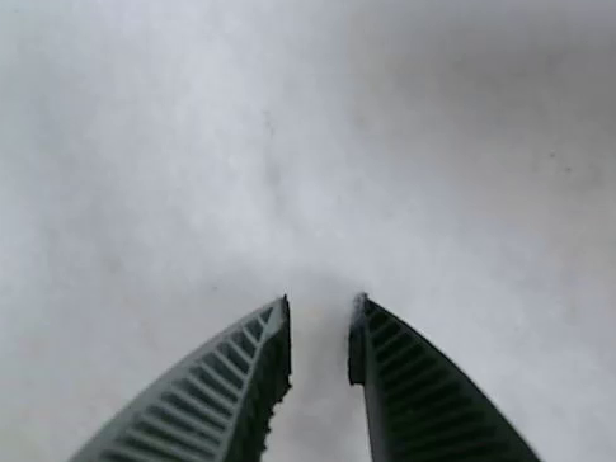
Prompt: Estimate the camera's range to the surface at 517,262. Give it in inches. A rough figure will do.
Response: 5

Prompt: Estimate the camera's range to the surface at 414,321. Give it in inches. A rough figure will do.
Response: 5

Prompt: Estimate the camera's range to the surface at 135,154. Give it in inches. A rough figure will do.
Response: 6

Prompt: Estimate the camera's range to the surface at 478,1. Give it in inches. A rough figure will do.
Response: 5

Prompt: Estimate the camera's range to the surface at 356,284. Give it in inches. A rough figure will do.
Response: 5

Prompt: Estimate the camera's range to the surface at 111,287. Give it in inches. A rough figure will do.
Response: 6

